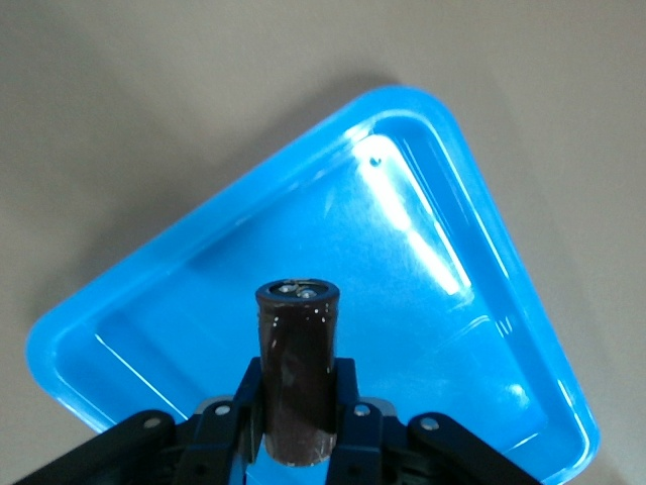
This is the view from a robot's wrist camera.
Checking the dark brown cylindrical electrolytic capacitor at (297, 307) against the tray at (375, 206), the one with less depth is the dark brown cylindrical electrolytic capacitor.
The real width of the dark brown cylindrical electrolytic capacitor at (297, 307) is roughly 24 mm.
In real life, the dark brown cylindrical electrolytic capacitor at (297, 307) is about 65 mm long.
